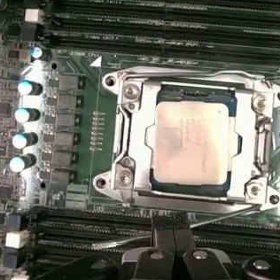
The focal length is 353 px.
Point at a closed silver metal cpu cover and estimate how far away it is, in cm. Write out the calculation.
Location: (133, 134)
Edges: (116, 133), (269, 146)
Span in the image = √((269 - 116)² + (146 - 133)²) = 154 px
True span ≈ 8.1 cm
Depth = focal length × true span / span in the image = 353 × 8.1 / 154 = 18.6 cm
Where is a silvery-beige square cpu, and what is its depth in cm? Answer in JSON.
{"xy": [189, 139], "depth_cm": 18.3}
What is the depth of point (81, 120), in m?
0.193
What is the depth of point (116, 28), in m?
0.193
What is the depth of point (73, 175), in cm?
19.2
